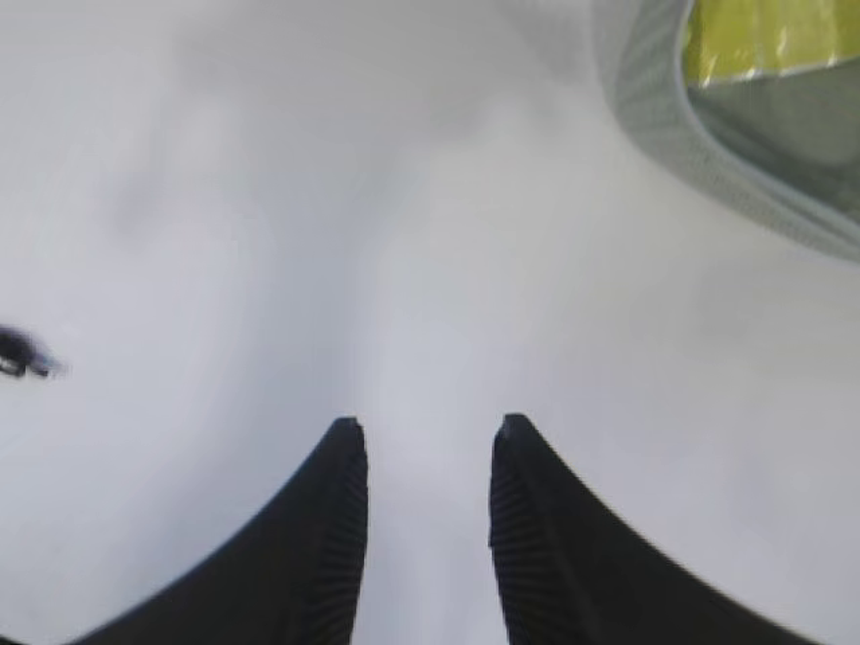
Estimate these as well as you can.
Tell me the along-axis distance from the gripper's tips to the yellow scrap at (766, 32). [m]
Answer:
0.196 meters forward.
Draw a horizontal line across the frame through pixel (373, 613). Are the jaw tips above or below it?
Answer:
Above.
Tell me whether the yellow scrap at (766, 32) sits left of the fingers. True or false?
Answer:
False
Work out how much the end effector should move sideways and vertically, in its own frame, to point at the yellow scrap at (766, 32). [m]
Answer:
0.147 meters right and 0.059 meters up.
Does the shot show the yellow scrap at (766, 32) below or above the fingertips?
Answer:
Above.
